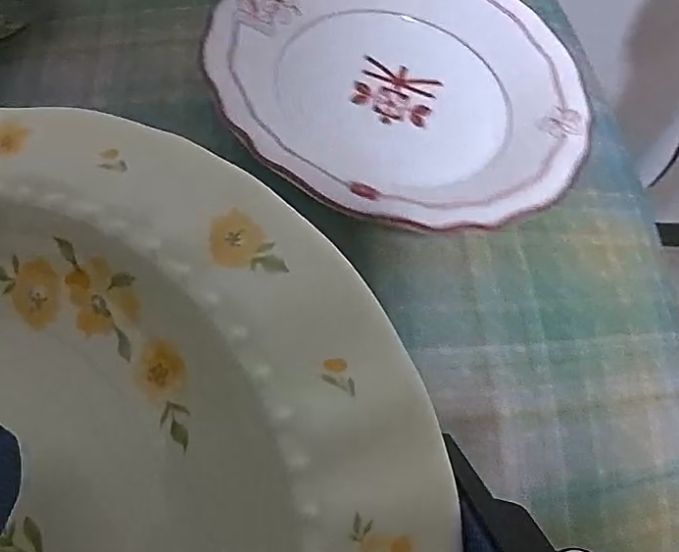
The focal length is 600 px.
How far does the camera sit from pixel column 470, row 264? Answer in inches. About 9.8 inches from the camera.
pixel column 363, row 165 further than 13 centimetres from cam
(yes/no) Yes
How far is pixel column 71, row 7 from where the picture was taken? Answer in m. Around 0.286 metres.
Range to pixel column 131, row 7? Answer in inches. 11.4 inches or so.
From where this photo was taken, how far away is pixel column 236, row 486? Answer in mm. 103 millimetres, roughly.
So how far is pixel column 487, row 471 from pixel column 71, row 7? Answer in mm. It comes to 307 millimetres.
